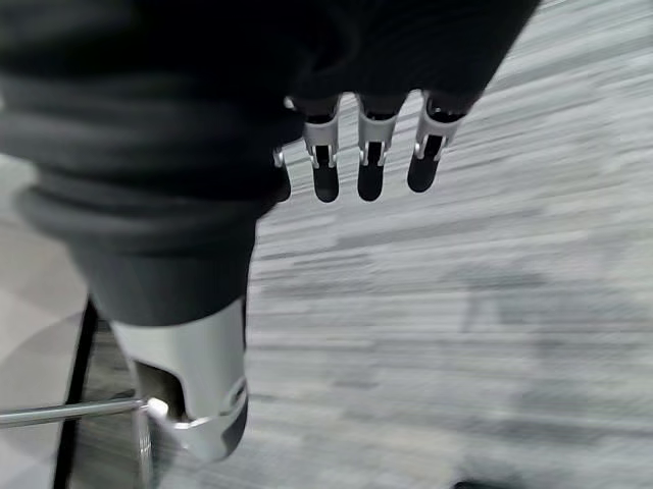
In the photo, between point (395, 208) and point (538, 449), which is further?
point (395, 208)

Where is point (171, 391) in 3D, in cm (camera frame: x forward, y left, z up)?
(7.7, 3.4, -3.2)

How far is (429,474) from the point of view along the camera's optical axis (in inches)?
22.36

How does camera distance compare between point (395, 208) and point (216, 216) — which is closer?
point (216, 216)

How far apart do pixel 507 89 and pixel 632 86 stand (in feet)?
0.65

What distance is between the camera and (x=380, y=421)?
2.053ft

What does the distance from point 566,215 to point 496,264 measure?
13.9 cm

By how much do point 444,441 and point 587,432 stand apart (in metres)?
0.21

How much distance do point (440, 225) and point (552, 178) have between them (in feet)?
0.67

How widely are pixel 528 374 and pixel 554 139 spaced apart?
429mm

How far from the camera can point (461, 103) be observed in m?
0.08

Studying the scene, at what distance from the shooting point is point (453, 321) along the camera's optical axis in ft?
1.99

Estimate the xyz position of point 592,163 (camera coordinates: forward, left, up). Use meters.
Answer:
(0.560, -0.488, 0.166)

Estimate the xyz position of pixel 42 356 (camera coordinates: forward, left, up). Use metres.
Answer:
(1.053, 0.898, -0.325)

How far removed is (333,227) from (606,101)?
0.56 meters

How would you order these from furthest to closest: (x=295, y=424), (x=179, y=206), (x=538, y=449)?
(x=295, y=424) → (x=538, y=449) → (x=179, y=206)

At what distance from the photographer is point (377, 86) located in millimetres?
68

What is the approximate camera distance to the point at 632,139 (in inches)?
21.17

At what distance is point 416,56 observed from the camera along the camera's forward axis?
0.202ft

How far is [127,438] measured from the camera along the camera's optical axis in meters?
0.96

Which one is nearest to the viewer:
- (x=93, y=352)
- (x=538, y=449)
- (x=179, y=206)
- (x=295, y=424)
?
(x=179, y=206)

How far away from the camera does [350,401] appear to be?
661 millimetres

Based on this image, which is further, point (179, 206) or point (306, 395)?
point (306, 395)
